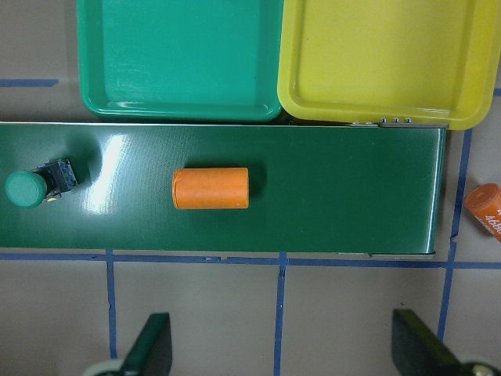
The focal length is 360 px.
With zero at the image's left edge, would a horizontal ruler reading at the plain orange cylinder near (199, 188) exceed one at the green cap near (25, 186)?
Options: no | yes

yes

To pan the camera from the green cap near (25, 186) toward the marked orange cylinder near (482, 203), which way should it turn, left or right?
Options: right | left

right

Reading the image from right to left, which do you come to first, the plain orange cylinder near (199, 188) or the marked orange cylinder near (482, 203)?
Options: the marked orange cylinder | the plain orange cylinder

the marked orange cylinder

